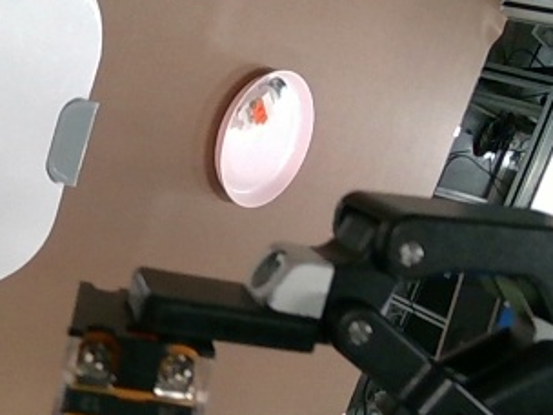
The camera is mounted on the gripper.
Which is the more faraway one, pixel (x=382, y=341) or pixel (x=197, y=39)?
pixel (x=197, y=39)
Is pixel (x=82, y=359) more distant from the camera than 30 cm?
no
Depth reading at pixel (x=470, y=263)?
18.4 cm
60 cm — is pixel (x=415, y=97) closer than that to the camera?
no
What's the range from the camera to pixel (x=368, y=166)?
119.1 cm
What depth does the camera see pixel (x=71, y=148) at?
49.7 cm
